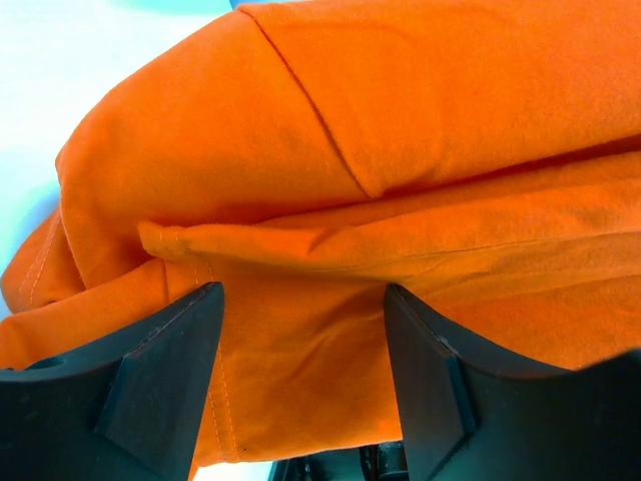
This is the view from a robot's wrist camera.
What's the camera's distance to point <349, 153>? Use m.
0.11 metres.

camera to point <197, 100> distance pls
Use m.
0.11 metres.

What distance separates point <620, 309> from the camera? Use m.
0.13 metres.

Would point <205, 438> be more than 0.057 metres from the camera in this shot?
Yes.

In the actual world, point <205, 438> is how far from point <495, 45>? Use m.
0.16 metres.

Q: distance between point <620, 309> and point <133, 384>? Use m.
0.15 metres.

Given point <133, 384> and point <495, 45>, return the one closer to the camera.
Point <133, 384>.

